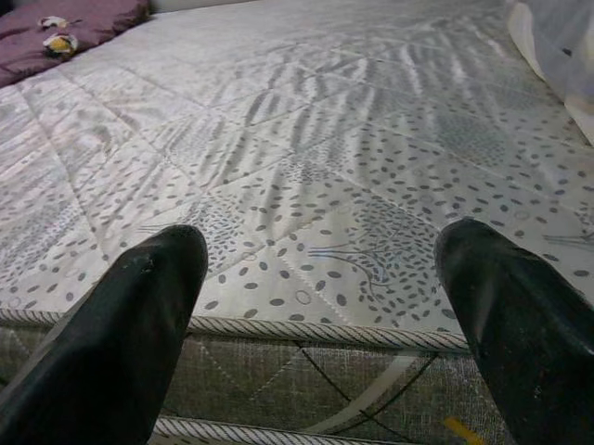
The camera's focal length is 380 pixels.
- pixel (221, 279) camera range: 0.26 m
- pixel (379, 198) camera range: 0.31 m
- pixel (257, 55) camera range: 0.73 m
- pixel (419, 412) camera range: 0.21 m
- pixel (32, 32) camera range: 1.13 m
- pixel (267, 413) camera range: 0.23 m
